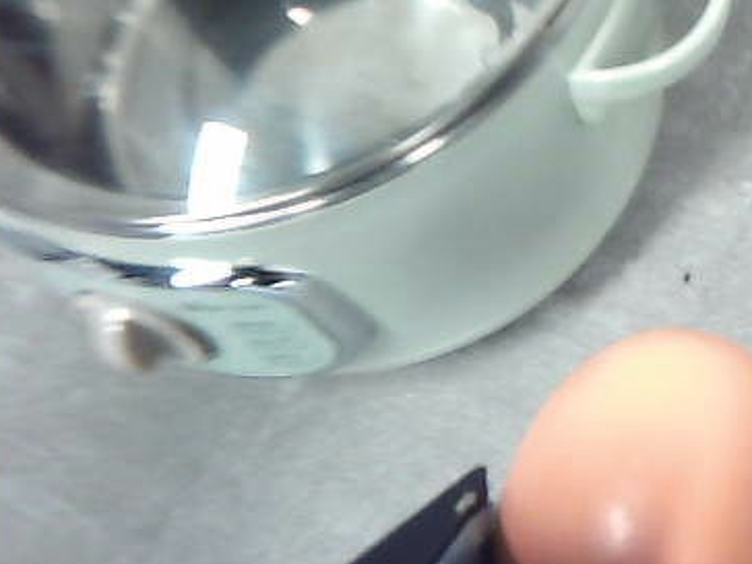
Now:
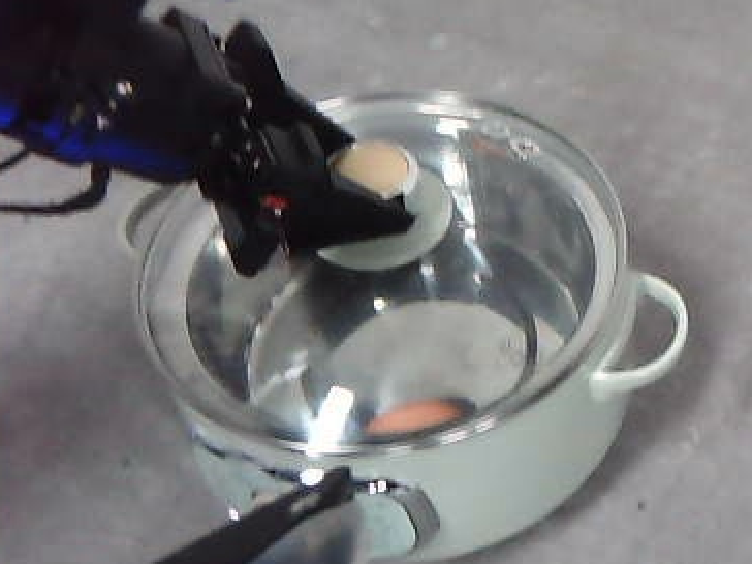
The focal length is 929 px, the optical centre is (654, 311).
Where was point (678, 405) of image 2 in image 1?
[737, 126]
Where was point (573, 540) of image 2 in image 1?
[592, 331]
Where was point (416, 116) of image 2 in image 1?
out of view
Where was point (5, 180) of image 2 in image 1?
out of view
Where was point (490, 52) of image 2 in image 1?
out of view
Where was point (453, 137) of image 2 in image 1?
out of view
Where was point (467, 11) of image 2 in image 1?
out of view
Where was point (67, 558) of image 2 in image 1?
out of view
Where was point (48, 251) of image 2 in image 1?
out of view
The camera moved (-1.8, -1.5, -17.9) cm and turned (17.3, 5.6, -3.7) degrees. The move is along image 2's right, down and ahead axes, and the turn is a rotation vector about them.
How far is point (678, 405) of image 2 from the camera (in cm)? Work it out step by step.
Same point in image 1: (737, 126)
Lens distortion: small
Without the rotation = (737, 126) rotated by (-17.3, -5.6, 3.7) degrees = (647, 412)
Parallax in x = 647 − 678 = -31 px
Pixels from centre = 647 − 654 = -7 px
Depth = (focal length × move right − pixels from centre × move ahead) ÷ parallax = (929 × (-1.8) − (-7) × (-17.9)) ÷ (-31) = (-1672.2 − 125.3) ÷ (-31) = -1797.5 ÷ (-31) = 58.0 cm
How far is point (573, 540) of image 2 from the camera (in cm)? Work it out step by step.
Same point in image 1: (592, 331)
Lens distortion: small
Without the rotation = (592, 331) rotated by (-17.3, -5.6, 3.7) degrees = (483, 617)
Parallax in x = 483 − 573 = -90 px
Pixels from centre = 483 − 654 = -171 px
Depth = (focal length × move right − pixels from centre × move ahead) ÷ parallax = (929 × (-1.8) − (-171) × (-17.9)) ÷ (-90) = (-1672.2 − 3060.9) ÷ (-90) = -4733.1 ÷ (-90) = 52.6 cm
